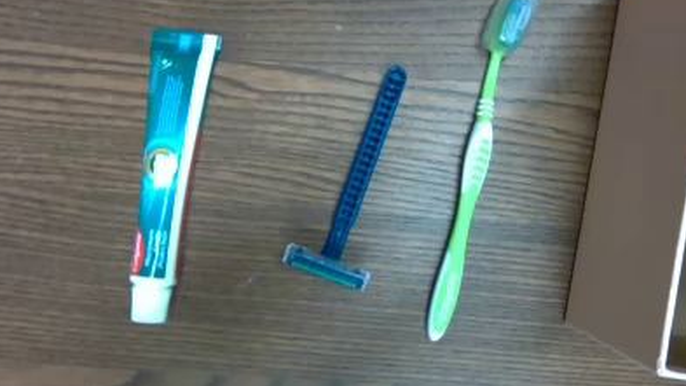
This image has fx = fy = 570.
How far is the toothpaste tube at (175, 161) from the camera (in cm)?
28.1
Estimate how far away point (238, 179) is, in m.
0.291
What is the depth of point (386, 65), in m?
0.296
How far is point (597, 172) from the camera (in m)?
0.300
